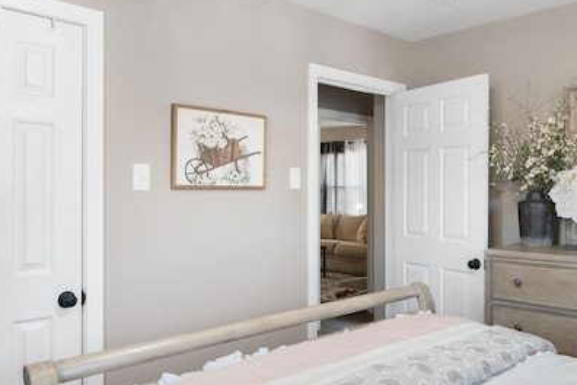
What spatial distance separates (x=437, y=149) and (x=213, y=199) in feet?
4.91

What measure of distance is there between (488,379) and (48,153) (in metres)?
1.87

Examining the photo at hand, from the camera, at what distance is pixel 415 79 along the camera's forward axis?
3604 mm

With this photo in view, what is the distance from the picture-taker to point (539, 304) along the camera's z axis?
2.43m

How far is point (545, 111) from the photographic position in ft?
9.49

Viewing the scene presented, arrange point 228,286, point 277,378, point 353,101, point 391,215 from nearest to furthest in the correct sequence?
point 277,378
point 228,286
point 391,215
point 353,101

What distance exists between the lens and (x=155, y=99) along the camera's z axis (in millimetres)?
2398

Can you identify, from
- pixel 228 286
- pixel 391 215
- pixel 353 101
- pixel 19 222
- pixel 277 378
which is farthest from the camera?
pixel 353 101

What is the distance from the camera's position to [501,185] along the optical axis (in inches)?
122

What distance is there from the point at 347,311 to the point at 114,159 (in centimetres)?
123

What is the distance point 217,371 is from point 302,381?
248mm

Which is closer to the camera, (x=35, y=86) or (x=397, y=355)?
(x=397, y=355)

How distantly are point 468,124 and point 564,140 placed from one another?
22.0 inches

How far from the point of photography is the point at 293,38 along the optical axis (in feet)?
9.61

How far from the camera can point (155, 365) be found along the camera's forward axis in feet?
7.91

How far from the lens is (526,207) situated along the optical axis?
273 centimetres

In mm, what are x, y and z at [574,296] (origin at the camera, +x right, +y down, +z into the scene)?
(1435, 522, 2298)

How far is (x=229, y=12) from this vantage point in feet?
8.73

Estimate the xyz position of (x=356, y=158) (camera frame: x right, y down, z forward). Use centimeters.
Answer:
(111, -55, 783)

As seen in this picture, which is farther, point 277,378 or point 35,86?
point 35,86

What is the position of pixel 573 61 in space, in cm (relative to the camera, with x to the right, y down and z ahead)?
(171, -78, 277)

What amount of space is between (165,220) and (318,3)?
5.16 ft

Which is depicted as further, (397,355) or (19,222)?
(19,222)
